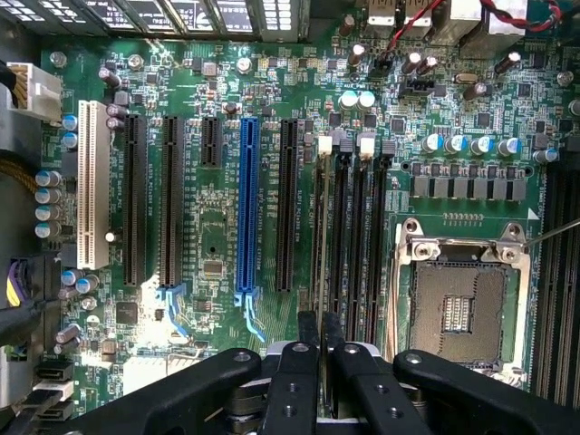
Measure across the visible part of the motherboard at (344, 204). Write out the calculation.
Physical size ≈ 27.0 cm
Edge pixels: (42, 222), (544, 193)
Size in pixels = √((544 - 42)² + (222 - 193)²) = 503 px
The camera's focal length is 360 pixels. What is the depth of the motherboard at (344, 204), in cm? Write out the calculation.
Distance from the camera = focal length · physical size / size in pixels = 360 · 27.0 / 503 = 19.3 cm
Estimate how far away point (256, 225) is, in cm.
19.2
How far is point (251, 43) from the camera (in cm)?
18.8
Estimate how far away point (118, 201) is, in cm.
19.3
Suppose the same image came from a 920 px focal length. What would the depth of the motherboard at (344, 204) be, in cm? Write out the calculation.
Distance from the camera = focal length · physical size / size in pixels = 920 · 27.0 / 503 = 49.4 cm
